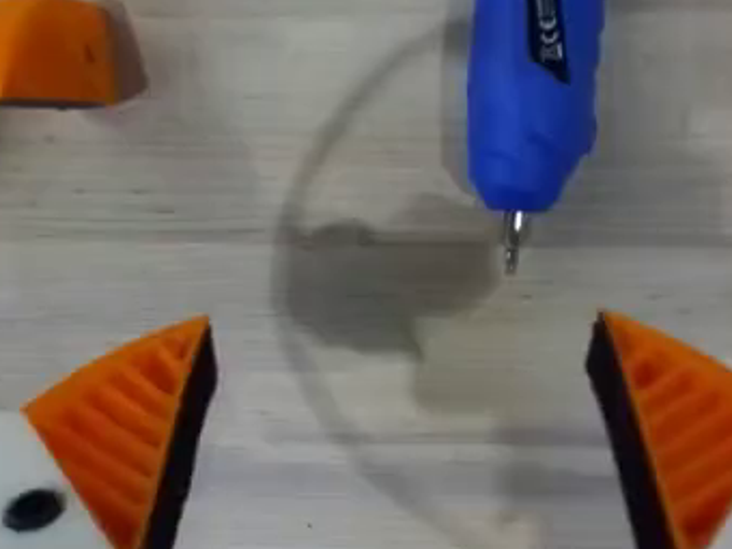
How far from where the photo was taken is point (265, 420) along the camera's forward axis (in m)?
0.351

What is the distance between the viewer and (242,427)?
1.159ft

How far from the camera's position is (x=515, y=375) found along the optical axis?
33.6 centimetres

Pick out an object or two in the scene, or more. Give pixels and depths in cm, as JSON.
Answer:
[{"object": "screwdriver", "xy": [539, 59], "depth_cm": 26.8}]

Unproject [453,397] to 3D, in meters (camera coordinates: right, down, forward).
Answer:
(0.038, 0.054, 0.341)

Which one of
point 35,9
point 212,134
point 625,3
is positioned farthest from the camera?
point 212,134

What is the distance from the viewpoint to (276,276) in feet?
1.109

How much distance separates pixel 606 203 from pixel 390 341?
0.106 metres

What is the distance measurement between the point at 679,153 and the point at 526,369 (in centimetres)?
10.8

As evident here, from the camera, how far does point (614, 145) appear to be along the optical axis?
0.314 meters

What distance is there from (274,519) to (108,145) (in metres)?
0.181

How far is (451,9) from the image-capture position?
31.1 centimetres

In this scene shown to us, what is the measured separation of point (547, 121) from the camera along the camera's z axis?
272mm

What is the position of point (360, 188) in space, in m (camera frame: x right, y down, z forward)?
(-0.002, -0.036, 0.327)

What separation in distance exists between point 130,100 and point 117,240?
0.059m

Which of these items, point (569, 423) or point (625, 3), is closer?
point (625, 3)

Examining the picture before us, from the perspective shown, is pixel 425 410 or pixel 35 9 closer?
pixel 35 9

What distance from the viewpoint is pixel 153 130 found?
0.331 meters
